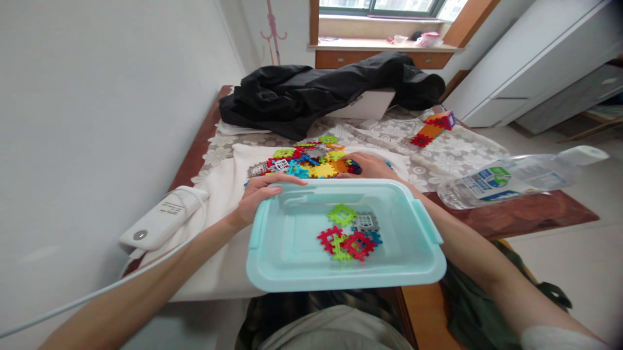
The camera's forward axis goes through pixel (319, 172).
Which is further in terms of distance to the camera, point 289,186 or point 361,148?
point 361,148

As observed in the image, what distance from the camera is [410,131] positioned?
56.6 centimetres

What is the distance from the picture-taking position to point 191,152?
0.457 metres

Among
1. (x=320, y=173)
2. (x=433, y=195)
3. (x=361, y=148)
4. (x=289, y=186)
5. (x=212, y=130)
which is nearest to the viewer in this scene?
(x=289, y=186)

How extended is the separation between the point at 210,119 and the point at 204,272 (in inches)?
23.52

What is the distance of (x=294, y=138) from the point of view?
0.442 metres

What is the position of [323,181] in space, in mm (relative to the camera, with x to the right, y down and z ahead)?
(7, 21, 263)

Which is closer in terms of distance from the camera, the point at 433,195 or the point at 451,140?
the point at 433,195

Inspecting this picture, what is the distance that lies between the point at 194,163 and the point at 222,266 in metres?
0.341

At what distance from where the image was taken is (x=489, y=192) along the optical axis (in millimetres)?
281

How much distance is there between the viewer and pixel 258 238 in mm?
197

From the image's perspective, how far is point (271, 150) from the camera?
1.420 feet

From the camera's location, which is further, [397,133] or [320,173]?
[397,133]

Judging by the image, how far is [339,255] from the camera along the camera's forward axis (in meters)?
0.281

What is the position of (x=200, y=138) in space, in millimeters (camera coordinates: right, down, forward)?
(-382, -144, 496)

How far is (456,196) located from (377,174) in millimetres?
202

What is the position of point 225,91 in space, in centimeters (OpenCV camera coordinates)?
(-44.4, -50.8, 72.8)

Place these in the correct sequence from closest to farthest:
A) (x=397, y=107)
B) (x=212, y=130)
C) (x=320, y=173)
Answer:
(x=320, y=173)
(x=212, y=130)
(x=397, y=107)

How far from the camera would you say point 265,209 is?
8.91 inches

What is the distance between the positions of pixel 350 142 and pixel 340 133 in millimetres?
67

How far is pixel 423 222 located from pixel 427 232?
0.018m

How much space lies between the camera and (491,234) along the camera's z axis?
0.339 meters

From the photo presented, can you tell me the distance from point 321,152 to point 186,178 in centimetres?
35.5
